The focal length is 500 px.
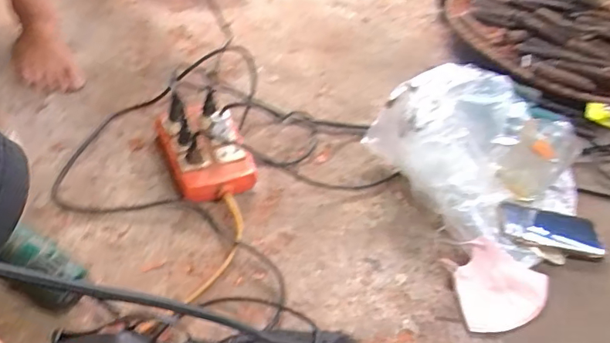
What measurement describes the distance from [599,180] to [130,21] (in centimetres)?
89.9

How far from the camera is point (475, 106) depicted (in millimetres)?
728

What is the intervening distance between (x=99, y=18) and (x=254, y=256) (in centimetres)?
64.0

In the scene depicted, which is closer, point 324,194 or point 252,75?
point 324,194

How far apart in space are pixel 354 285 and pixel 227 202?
0.20 meters

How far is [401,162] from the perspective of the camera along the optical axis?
75.5 cm

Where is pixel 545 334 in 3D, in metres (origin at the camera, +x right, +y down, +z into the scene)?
(0.288, 0.196, 0.600)

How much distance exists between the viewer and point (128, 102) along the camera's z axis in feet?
2.65

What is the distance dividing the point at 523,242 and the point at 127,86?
66.2 cm

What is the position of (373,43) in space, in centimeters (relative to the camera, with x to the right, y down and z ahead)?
(14.3, -26.8, 105.2)

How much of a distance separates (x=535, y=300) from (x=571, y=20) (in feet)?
2.13

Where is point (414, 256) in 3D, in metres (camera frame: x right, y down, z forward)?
(0.148, 0.115, 0.676)

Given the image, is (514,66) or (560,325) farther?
(514,66)

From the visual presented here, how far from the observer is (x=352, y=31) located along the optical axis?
1.08 meters

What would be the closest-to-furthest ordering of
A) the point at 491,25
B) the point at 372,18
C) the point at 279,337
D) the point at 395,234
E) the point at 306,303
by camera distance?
the point at 279,337, the point at 306,303, the point at 395,234, the point at 491,25, the point at 372,18

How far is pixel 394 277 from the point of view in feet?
2.12

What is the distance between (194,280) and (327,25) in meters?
0.69

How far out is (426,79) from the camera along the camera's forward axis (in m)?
0.74

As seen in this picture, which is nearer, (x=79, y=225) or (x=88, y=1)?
(x=79, y=225)

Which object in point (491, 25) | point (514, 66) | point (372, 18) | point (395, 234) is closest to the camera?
point (395, 234)

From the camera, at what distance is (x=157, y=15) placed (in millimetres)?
1029

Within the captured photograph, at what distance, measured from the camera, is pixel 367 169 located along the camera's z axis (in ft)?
2.55

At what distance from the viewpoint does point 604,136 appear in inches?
32.33
